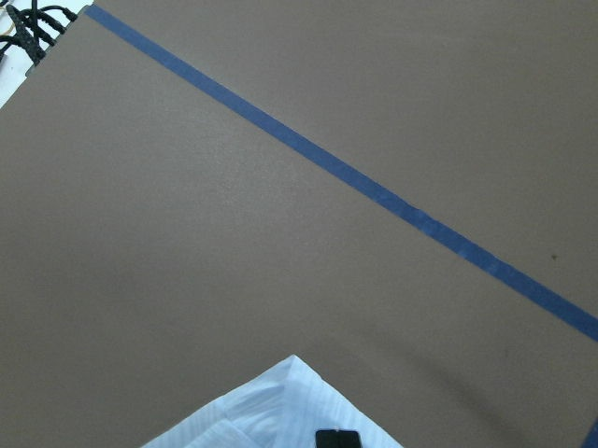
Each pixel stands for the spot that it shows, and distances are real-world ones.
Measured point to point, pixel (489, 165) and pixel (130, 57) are 24.5 cm apart.
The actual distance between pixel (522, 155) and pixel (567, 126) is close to 3.0 cm.
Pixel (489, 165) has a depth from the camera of 24.2 cm.
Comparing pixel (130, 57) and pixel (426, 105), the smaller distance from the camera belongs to pixel (426, 105).
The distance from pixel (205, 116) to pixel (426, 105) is 13.8 cm.
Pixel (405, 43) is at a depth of 27.0 cm.
